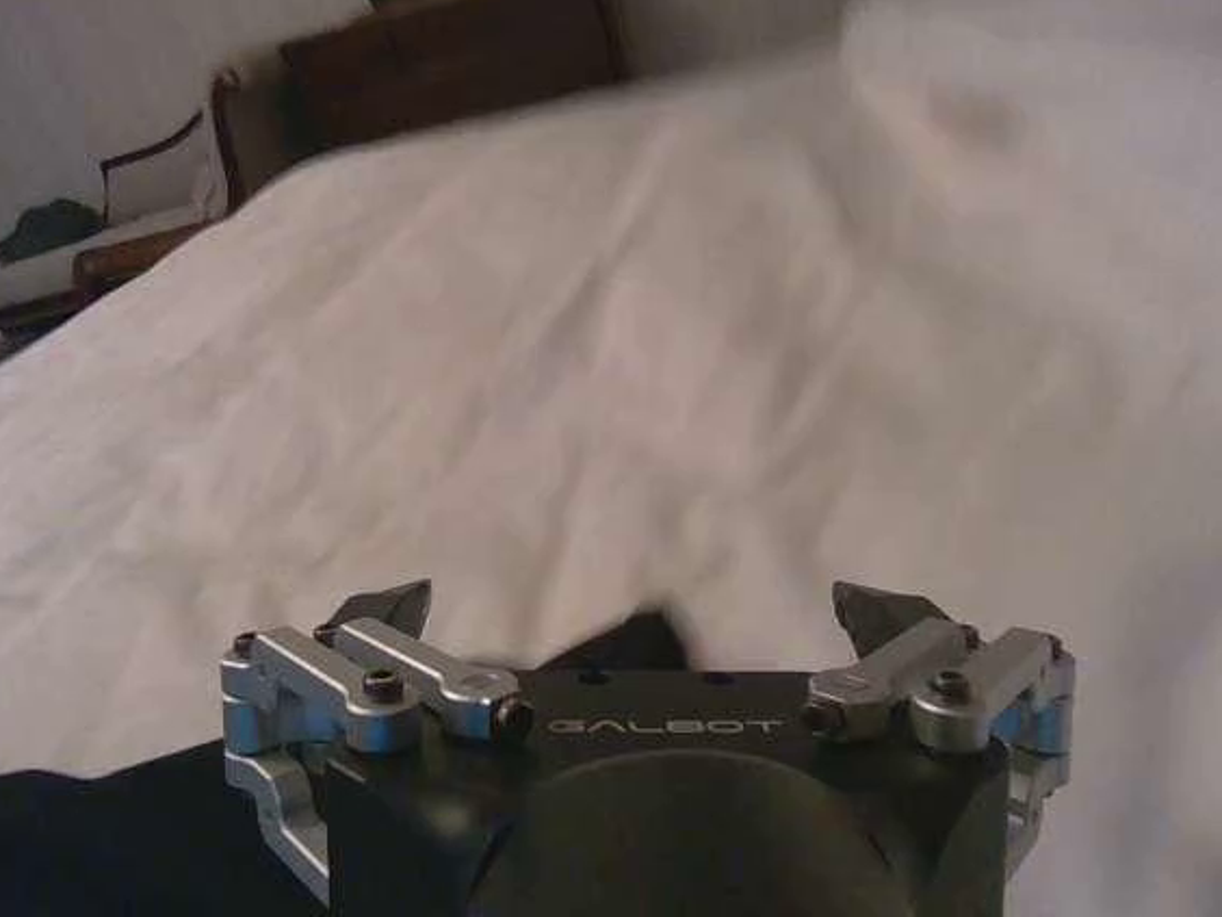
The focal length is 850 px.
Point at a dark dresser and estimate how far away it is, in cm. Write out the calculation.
Position in the image: (521, 33)
Edges: (293, 90), (611, 11)
Span in pixels = sqrt((611 - 293)**2 + (90 - 11)**2) = 328 px
True span ~ 113.8 cm
Depth = focal length * true span / span in pixels = 850 * 113.8 / 328 = 294.9 cm
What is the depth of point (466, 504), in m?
0.44
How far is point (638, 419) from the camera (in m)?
0.46
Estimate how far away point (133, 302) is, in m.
1.03
